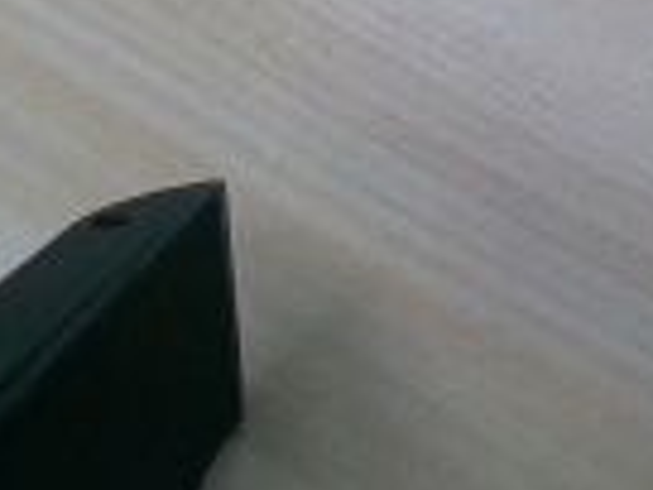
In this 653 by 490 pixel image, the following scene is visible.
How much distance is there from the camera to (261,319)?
11.0cm

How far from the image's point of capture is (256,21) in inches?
4.92

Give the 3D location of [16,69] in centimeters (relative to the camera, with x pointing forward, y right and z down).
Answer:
(12.9, -3.4, -2.0)

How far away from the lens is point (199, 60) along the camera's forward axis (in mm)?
125

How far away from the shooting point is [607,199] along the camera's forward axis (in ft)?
0.351

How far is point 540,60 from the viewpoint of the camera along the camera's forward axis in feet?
0.378

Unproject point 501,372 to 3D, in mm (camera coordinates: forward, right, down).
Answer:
(102, 17, 12)

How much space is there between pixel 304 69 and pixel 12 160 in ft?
0.107

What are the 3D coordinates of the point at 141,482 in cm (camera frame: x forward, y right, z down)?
(7.7, -1.2, 1.6)

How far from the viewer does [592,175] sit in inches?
4.26

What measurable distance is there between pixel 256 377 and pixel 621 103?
48 millimetres

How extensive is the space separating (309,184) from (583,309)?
1.27 inches

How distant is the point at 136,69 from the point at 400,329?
4.5 cm

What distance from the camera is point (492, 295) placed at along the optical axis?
10.6cm

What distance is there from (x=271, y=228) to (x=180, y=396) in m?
0.036

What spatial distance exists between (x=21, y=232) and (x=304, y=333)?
3.3 cm

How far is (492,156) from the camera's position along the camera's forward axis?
11.2 centimetres

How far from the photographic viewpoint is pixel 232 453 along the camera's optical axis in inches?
4.14
